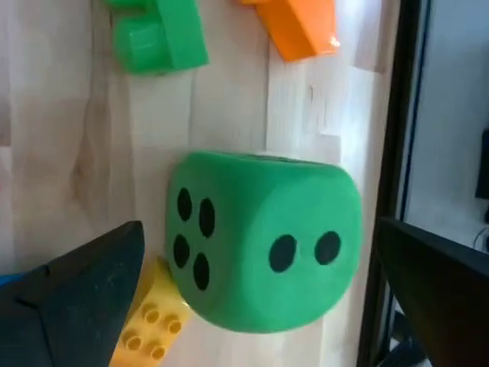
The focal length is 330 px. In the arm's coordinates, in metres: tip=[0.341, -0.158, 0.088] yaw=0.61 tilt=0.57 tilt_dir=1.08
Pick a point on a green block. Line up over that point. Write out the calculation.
Green block: at (264, 225)
Where the gripper would land: (217, 216)
Gap right in the picture ≈ 0.013 m
Gap up in the picture ≈ -0.002 m
Picture right, in the arm's axes = (cos(yaw), sin(yaw)) = (cos(0.61), sin(0.61)) = (0.820, 0.573)
Picture up, in the arm's axes = (-sin(yaw), cos(yaw)) = (-0.573, 0.820)
Move = gap right × picture right + gap up × picture up = 0.013 × (0.820, 0.573) + (-0.002) × (-0.573, 0.820) = (0.012, 0.006) m
New position = tip + move = (0.341, -0.158) + (0.012, 0.006) = (0.353, -0.152) m
Distance to move = √(0.012² + 0.006²) = 0.013 m
Lined up to begin with (within 0.02 m)? 0.013 < 0.02, so yes
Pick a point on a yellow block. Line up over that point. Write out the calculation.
Yellow block: at (160, 311)
Where the gripper would land: (217, 216)
Gap right in the picture ≈ -0.013 m
Gap up in the picture ≈ -0.060 m
Picture right, in the arm's axes = (cos(yaw), sin(yaw)) = (cos(0.61), sin(0.61)) = (0.820, 0.573)
Picture up, in the arm's axes = (-sin(yaw), cos(yaw)) = (-0.573, 0.820)
Move = gap right × picture right + gap up × picture up = -0.013 × (0.820, 0.573) + (-0.060) × (-0.573, 0.820) = (0.024, -0.057) m
New position = tip + move = (0.341, -0.158) + (0.024, -0.057) = (0.365, -0.215) m
Distance to move = √(0.024² + (-0.057)²) = 0.062 m
Lined up to begin with (within 0.02 m)? 0.062 ≥ 0.02, so no
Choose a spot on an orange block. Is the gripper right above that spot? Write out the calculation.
Orange block: at (297, 19)
Where the gripper would land: (217, 216)
Gap right in the picture ≈ 0.067 m
Gap up in the picture ≈ 0.101 m
Picture right, in the arm's axes = (cos(yaw), sin(yaw)) = (cos(0.61), sin(0.61)) = (0.820, 0.573)
Picture up, in the arm's axes = (-sin(yaw), cos(yaw)) = (-0.573, 0.820)
Move = gap right × picture right + gap up × picture up = 0.067 × (0.820, 0.573) + 0.101 × (-0.573, 0.820) = (-0.003, 0.121) m
New position = tip + move = (0.341, -0.158) + (-0.003, 0.121) = (0.338, -0.037) m
Distance to move = √((-0.003)² + 0.121²) = 0.121 m
Lined up (within 0.02 m)? 0.121 ≥ 0.02, so no
